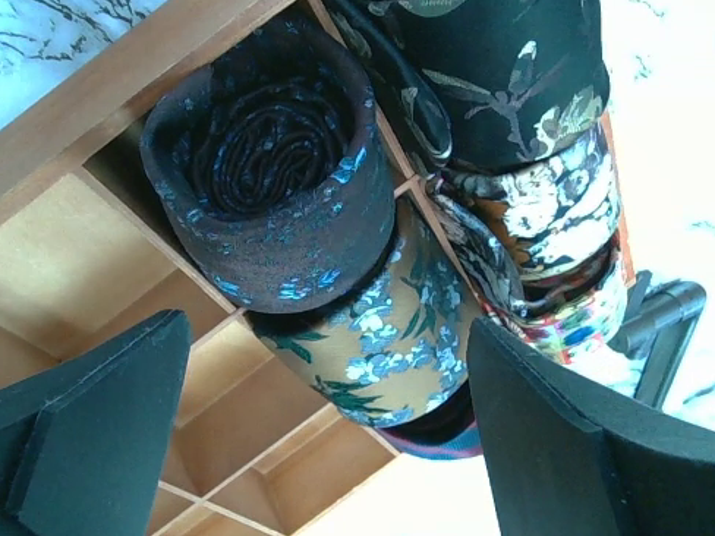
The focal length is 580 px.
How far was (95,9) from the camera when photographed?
0.181m

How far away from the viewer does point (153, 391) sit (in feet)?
0.406

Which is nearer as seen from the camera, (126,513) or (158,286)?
(126,513)

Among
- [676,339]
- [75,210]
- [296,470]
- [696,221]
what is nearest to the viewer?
[75,210]

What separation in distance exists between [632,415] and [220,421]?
0.251 metres

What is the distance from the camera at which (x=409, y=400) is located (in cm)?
23.3

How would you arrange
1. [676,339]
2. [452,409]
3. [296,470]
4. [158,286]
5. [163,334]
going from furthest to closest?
[676,339], [296,470], [452,409], [158,286], [163,334]

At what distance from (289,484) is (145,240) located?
19.5 centimetres

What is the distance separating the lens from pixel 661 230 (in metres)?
0.414

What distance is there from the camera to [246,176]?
17.6cm

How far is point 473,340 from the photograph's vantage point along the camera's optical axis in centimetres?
14.1

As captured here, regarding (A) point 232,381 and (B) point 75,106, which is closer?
(B) point 75,106

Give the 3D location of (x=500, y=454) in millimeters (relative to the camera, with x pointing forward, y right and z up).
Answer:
(116, 29, -37)

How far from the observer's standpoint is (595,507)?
0.071 meters

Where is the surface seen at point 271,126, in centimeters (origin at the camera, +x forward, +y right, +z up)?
(17.7, -2.7, 4.4)

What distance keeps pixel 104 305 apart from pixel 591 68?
20.8 centimetres

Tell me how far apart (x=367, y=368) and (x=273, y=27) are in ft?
0.401

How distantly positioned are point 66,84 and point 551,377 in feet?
0.574

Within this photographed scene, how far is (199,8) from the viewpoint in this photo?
0.558ft

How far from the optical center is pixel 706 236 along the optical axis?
44.8 centimetres

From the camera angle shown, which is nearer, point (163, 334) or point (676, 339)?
point (163, 334)

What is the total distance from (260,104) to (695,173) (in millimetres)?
335

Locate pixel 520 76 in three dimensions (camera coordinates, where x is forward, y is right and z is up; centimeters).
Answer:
(16.2, 4.6, 5.4)
